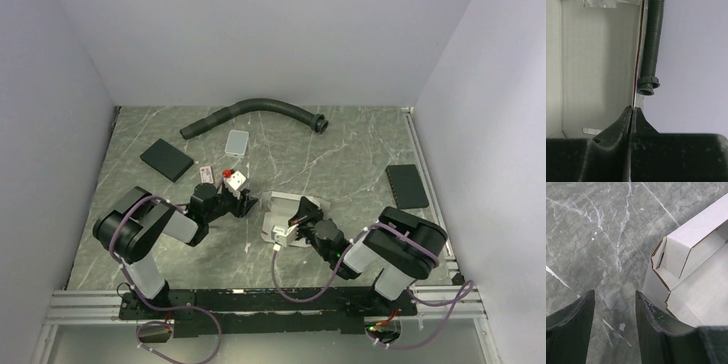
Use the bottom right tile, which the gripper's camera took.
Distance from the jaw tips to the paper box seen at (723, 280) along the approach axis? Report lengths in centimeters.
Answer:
Moving straight along its axis, the tool tip reaches the level of the paper box seen at (723, 280) after 4.5 centimeters.
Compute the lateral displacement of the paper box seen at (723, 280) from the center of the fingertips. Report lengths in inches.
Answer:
In the left-right direction, the paper box seen at (723, 280) is displaced from the claw by 5.3 inches right.
